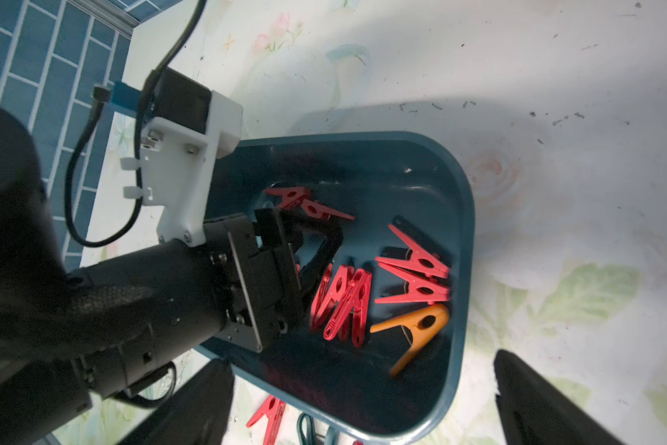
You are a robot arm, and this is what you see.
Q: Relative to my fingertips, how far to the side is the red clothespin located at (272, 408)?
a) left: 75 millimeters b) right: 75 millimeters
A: a
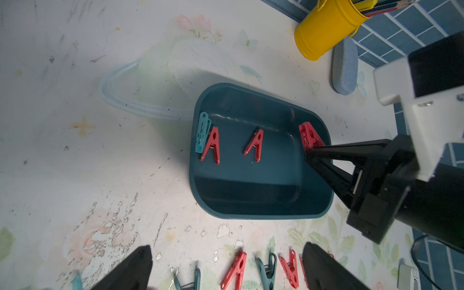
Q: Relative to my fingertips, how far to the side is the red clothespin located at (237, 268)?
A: right: 15 millimeters
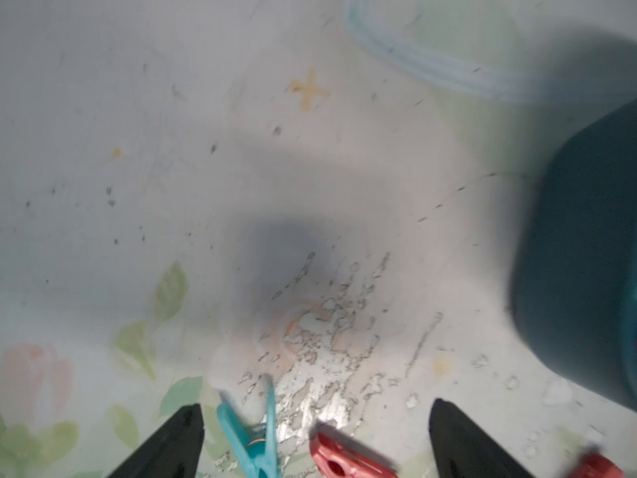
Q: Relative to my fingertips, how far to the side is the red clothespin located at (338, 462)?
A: right: 13 millimeters
